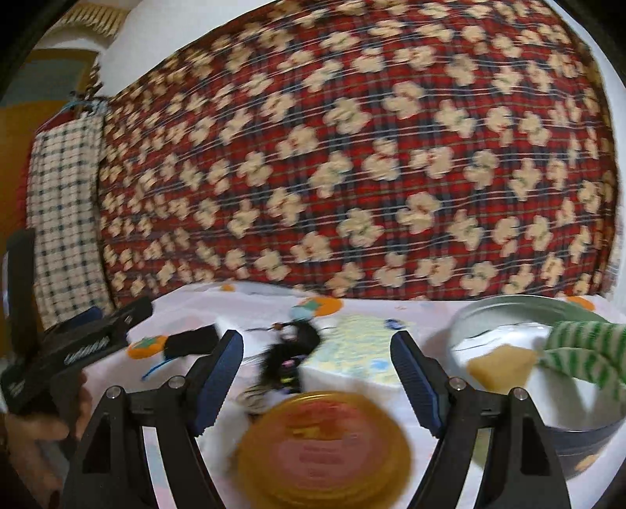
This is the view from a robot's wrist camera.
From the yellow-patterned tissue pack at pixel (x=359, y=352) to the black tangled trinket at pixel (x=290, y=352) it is 2.8in.
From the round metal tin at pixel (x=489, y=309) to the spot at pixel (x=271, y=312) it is 15.0in.
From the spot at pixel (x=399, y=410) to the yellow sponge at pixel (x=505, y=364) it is 4.4in.
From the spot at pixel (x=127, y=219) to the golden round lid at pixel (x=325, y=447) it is 37.1in.
